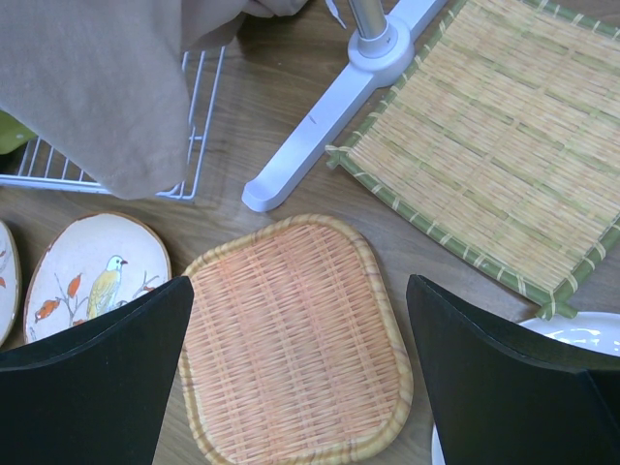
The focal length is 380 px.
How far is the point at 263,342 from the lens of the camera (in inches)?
13.29

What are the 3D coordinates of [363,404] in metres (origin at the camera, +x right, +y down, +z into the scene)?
(0.039, 0.131, 0.292)

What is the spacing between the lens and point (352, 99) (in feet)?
1.12

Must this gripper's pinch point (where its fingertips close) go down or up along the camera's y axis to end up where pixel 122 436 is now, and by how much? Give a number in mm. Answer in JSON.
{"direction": "down", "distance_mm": 31}

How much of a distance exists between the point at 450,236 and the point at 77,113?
265 millimetres

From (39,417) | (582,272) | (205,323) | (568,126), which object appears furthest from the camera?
(205,323)

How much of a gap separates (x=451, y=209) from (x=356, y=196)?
8.2cm

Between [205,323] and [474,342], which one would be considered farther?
[205,323]

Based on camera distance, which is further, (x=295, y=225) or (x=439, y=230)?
(x=295, y=225)

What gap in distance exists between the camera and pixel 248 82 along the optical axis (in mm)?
407

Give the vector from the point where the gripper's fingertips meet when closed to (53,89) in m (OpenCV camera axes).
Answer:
(-0.126, -0.094, 0.043)

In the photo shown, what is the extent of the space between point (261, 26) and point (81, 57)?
0.857ft

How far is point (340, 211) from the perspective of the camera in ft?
1.13

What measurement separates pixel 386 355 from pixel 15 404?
0.26m

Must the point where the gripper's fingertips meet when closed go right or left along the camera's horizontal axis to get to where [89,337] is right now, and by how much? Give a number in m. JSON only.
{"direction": "left", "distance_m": 0.046}

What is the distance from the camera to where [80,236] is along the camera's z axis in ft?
1.39

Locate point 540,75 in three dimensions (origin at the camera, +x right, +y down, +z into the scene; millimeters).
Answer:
(185, -129, 305)

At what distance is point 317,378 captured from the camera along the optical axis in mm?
314

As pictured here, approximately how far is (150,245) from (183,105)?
17.9 centimetres

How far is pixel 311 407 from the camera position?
0.31 meters

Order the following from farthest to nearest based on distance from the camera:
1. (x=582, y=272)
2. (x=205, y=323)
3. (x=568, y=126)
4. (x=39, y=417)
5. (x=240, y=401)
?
(x=205, y=323), (x=240, y=401), (x=568, y=126), (x=582, y=272), (x=39, y=417)

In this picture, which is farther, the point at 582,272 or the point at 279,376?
the point at 279,376

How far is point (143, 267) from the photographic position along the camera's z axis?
0.39 m

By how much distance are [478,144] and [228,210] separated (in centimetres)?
23.9

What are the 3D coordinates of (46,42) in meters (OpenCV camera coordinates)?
(-0.132, -0.095, 0.186)

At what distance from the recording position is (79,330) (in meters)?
0.09

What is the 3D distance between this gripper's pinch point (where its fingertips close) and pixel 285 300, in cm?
19.3
